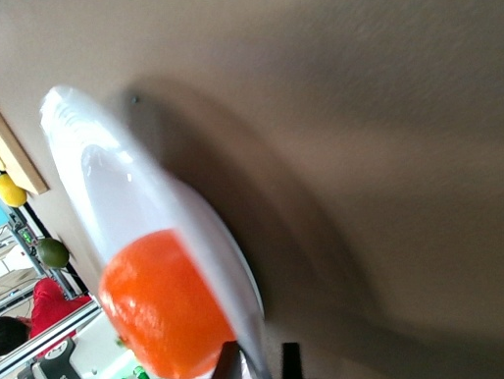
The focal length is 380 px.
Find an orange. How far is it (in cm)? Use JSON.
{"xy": [158, 300], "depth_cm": 15.6}
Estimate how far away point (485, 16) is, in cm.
6.7
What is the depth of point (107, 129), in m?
0.158
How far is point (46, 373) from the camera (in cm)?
57.8
